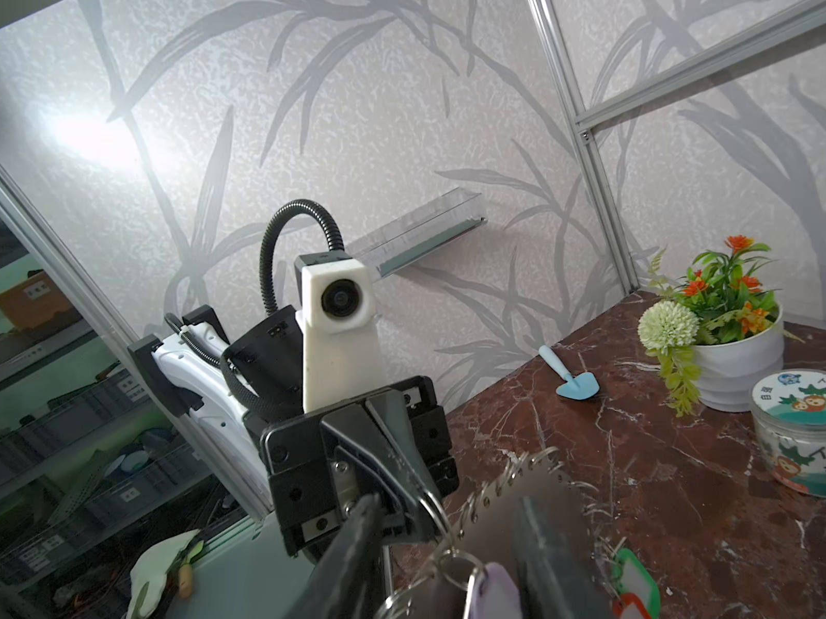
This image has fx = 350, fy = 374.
Determine the axial distance between the fingertips and the jar. Give it in cm.
=> 18.7 cm
Is the jar on the gripper's right or left side?
=> right
